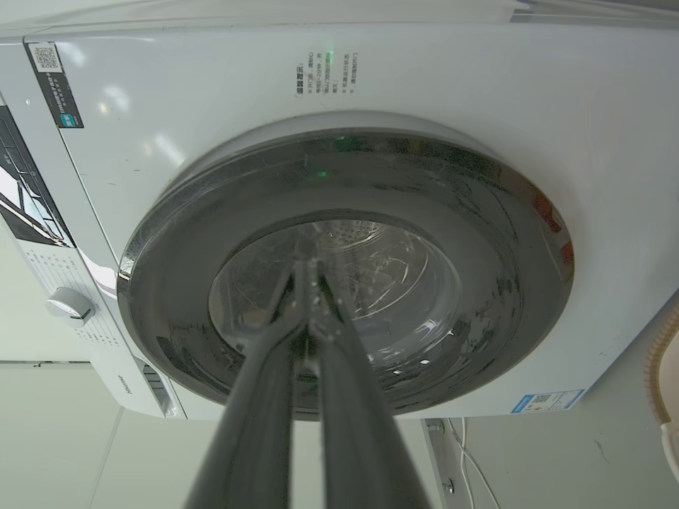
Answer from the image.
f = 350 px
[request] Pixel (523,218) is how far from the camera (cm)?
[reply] 32.0 centimeters
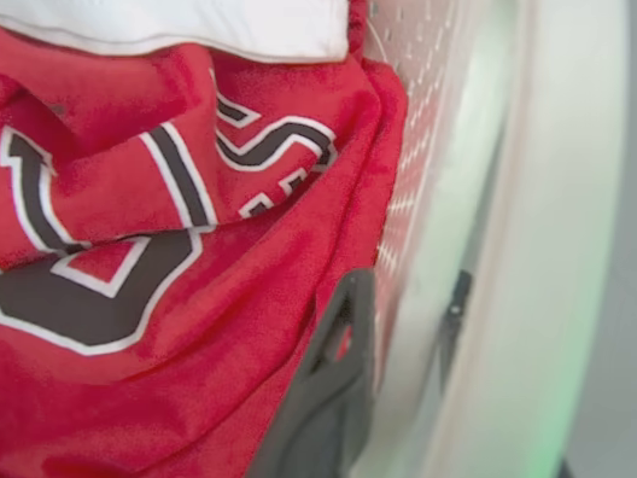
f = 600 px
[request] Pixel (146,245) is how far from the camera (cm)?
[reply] 17.7 centimeters
